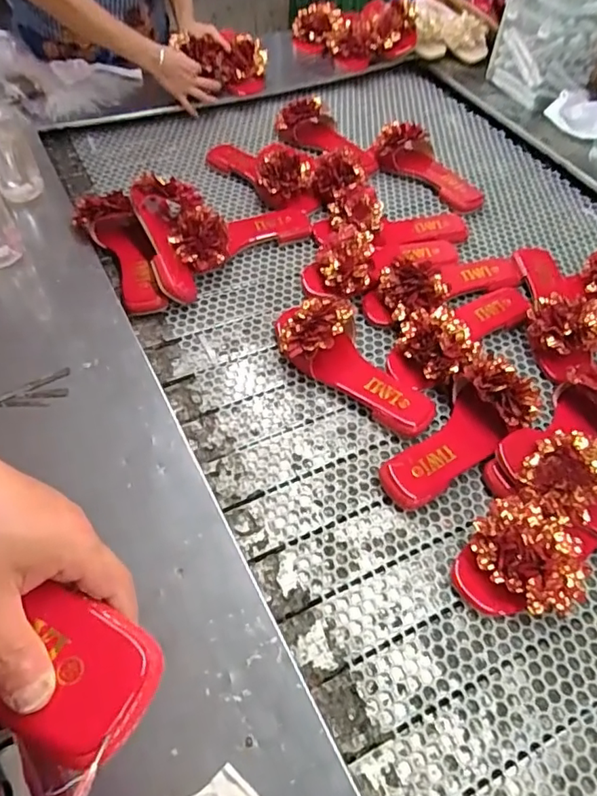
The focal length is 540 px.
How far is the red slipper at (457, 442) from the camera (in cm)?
63.2
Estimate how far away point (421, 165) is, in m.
0.938
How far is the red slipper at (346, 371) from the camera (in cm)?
69.7
